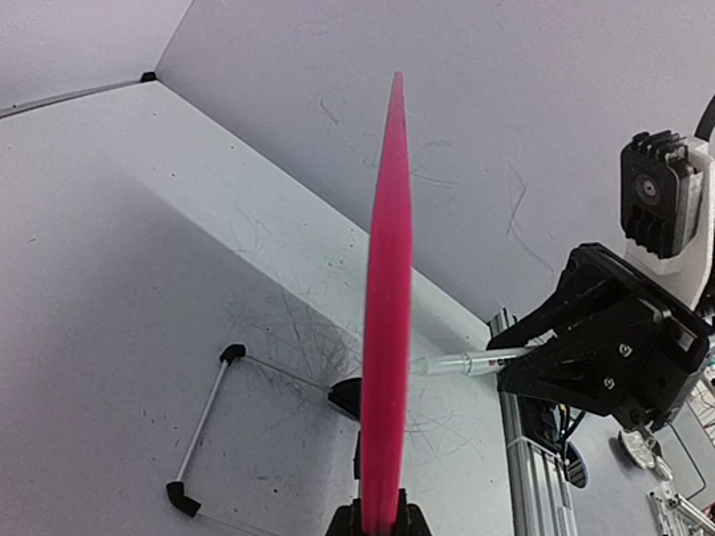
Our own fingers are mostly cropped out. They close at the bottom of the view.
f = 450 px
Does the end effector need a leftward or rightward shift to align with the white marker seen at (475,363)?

Easy: right.

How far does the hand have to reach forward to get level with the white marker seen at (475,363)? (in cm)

Around 9.4 centimeters forward.

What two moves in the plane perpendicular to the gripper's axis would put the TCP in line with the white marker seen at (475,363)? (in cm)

The gripper should go 3.9 centimeters right and 2.2 centimeters down.

